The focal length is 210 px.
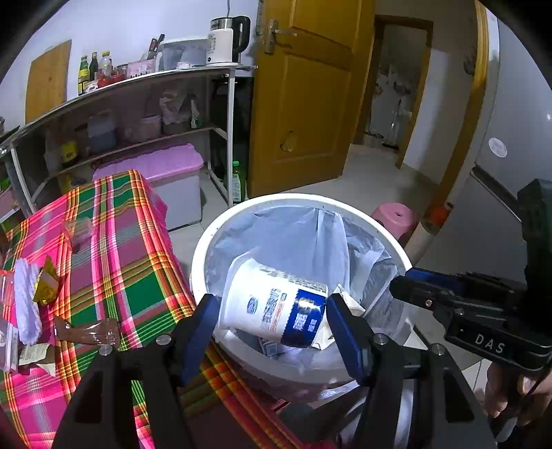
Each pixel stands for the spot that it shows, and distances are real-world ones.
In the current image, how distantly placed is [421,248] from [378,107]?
2.60 metres

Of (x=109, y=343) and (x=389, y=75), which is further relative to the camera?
(x=389, y=75)

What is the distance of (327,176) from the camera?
1.47 meters

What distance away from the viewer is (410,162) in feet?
6.39

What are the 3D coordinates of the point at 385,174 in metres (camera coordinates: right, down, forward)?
(1.100, -0.660, 1.811)

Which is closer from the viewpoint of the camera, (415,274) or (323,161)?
(415,274)

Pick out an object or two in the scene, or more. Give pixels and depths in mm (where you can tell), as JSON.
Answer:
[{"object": "yellow door", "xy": [304, 97], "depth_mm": 918}, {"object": "white cloth", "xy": [24, 304]}, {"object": "white trash bin", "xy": [207, 249], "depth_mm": 208}, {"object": "plaid table", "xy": [131, 256], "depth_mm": 195}]

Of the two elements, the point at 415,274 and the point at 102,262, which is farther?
the point at 102,262

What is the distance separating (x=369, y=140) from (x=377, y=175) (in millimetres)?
1173

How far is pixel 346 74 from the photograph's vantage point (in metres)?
0.94

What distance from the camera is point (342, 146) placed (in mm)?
1362

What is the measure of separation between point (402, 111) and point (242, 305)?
3882 millimetres

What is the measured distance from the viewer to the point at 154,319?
15.1 cm

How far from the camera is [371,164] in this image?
195.4 cm

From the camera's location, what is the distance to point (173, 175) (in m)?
0.75

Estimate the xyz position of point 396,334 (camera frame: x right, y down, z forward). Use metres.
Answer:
(0.109, 0.082, 0.153)

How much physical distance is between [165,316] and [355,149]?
262.4cm

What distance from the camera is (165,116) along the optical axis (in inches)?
32.56
